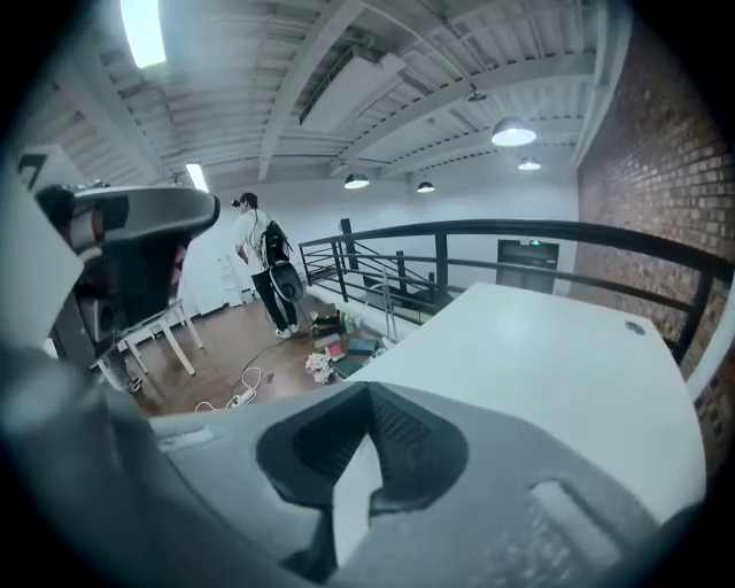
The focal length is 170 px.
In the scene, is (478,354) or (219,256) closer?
(478,354)

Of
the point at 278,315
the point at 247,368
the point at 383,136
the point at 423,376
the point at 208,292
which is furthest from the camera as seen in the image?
the point at 208,292

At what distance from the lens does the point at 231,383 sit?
140.6 cm

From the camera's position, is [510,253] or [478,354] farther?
[510,253]

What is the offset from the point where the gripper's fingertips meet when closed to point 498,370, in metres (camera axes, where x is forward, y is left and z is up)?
(0.118, -0.207, -0.064)

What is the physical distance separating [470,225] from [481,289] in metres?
0.470

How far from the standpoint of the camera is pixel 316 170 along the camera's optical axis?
383.8 centimetres

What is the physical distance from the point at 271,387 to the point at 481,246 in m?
6.145

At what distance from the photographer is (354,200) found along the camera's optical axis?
4.704 metres

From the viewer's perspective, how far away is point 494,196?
4.036 meters

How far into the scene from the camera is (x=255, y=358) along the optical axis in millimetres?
1756

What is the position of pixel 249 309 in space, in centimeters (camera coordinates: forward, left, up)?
(318.9, 252.0, -28.6)

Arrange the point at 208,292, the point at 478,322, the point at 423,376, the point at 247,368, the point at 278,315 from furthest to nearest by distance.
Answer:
the point at 208,292, the point at 278,315, the point at 247,368, the point at 478,322, the point at 423,376

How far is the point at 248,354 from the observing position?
1843 mm

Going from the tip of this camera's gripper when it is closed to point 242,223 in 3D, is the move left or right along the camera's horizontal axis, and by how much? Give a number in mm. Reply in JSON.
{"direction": "left", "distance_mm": 1439}

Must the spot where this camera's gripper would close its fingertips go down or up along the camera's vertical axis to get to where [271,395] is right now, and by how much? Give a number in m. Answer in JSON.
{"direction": "down", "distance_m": 0.819}

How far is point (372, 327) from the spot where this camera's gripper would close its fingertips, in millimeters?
1777

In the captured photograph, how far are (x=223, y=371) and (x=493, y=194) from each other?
694.1 cm

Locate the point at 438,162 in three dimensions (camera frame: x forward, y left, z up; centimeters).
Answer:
(462.2, -216.1, 431.0)

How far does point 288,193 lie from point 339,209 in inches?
55.73

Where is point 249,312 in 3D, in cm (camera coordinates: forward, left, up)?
(303.1, 239.7, -34.0)

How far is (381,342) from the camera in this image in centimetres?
164.1

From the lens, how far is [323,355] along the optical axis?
1.548 meters

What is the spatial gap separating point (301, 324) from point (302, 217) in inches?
117.12

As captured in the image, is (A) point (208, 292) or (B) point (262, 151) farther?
(A) point (208, 292)

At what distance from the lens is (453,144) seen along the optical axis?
10.160 feet

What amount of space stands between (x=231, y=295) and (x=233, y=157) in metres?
2.904
